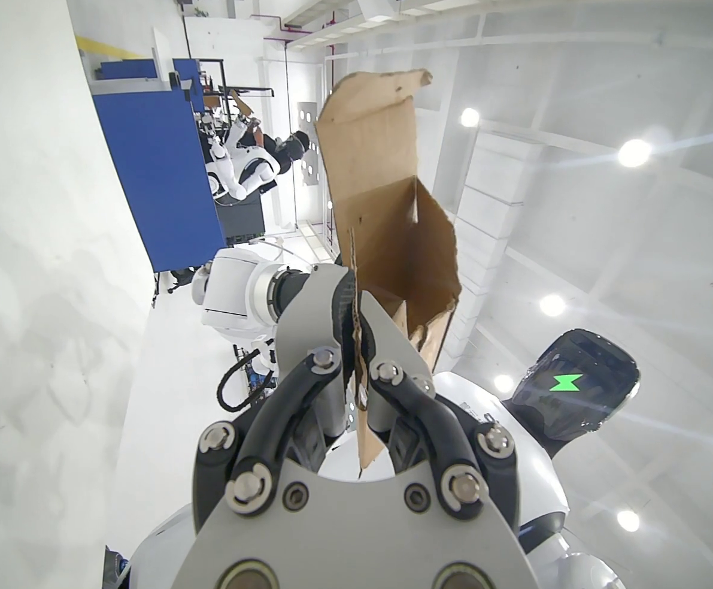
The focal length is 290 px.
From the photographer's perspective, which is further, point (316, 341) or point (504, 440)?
point (316, 341)

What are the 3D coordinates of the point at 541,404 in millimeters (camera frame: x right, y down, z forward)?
(355, 210, 535)

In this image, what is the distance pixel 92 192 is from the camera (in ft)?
1.240

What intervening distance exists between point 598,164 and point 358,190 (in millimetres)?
4202

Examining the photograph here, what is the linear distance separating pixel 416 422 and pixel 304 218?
7353 millimetres

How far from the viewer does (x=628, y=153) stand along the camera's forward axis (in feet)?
9.189

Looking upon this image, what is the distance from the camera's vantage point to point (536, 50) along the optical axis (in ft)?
10.731

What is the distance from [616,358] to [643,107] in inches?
147.68

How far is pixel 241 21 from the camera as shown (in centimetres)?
541.2

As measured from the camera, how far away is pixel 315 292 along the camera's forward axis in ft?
0.383

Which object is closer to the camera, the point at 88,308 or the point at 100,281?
the point at 88,308

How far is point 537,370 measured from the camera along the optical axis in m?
0.573

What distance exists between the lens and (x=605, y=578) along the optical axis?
326 millimetres

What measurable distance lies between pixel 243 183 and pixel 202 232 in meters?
1.242

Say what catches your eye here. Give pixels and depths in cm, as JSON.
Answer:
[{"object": "cardboard", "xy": [390, 224], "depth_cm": 16.2}]

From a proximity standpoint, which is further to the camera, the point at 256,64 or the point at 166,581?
the point at 256,64

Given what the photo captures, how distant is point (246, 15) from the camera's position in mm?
5385

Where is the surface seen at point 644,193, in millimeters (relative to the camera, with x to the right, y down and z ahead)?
(2988, -1048, 2778)
